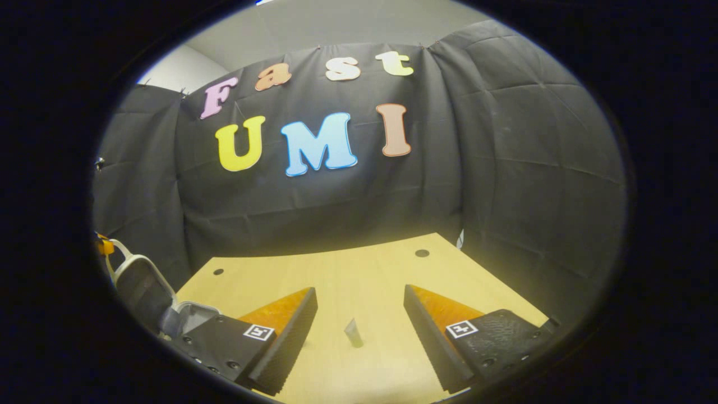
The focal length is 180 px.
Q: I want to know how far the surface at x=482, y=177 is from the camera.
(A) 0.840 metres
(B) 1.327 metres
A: (A)
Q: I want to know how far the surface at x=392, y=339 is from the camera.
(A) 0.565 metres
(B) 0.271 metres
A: (B)
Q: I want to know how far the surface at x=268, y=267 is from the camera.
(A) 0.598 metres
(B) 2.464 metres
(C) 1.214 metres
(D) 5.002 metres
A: (A)
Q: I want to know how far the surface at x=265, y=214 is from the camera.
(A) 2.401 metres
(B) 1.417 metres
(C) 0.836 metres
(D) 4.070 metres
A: (C)
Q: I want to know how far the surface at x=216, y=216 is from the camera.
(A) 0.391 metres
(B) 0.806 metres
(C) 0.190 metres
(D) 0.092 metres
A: (B)
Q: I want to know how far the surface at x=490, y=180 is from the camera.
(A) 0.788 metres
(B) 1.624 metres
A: (A)
